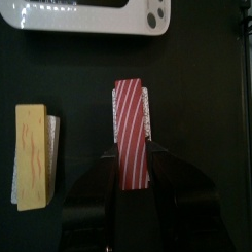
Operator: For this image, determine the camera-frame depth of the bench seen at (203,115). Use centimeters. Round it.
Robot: 24 centimeters
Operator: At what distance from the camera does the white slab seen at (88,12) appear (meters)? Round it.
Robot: 0.18 meters
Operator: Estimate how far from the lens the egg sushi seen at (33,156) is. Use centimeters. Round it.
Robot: 16 centimeters
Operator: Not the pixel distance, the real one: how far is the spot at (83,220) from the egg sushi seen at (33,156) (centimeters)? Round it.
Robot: 12 centimeters
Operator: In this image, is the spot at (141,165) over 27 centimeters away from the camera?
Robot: No
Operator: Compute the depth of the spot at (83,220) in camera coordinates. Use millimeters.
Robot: 70 millimeters
